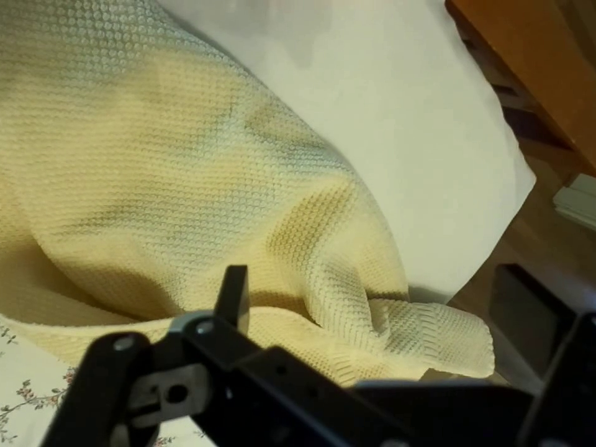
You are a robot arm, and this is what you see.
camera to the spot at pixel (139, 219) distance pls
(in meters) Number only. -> 0.284
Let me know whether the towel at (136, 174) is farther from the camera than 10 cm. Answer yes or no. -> Yes
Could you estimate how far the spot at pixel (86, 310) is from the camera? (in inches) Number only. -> 11.4
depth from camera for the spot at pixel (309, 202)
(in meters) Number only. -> 0.309
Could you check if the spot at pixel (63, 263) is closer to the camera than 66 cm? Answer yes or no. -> Yes
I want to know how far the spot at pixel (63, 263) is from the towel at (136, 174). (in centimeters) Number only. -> 7.9
